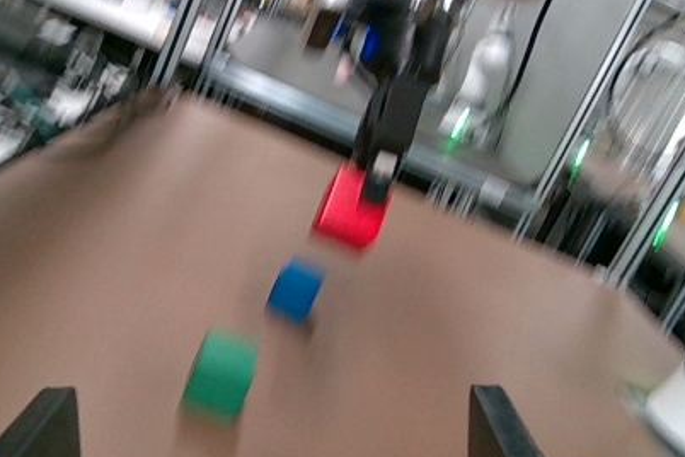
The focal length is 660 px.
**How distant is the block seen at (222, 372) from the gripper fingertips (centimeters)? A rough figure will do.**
44

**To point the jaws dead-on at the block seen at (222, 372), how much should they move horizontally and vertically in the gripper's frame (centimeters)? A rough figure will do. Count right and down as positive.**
-7, 17

